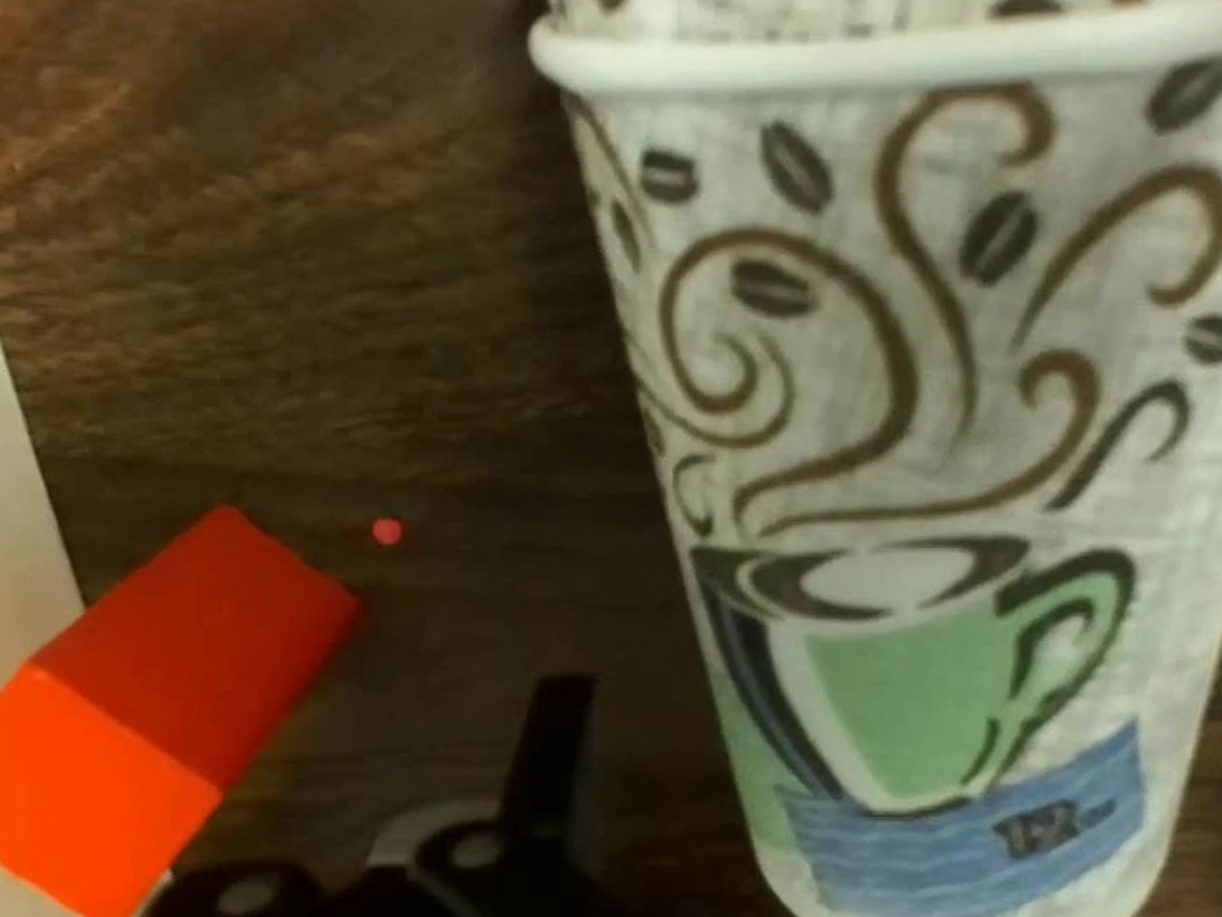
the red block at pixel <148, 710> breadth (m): 0.029
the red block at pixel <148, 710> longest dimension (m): 0.062
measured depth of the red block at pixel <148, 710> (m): 0.161
